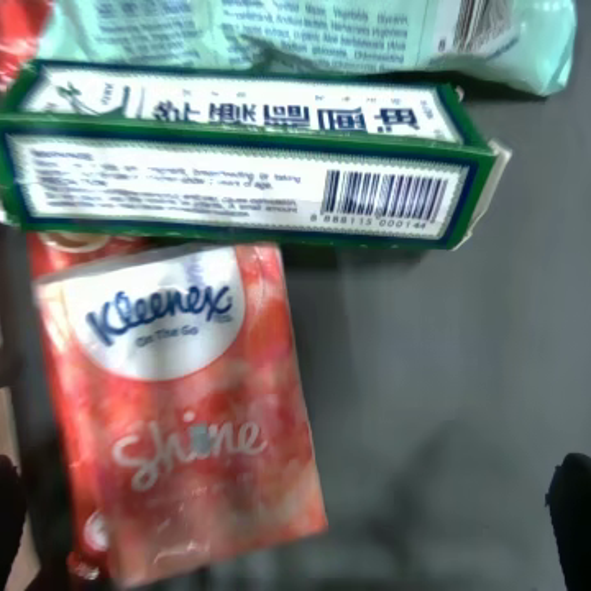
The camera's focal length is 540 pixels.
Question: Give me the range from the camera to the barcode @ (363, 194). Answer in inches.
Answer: 4.2 in

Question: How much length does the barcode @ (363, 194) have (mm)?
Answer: 23 mm

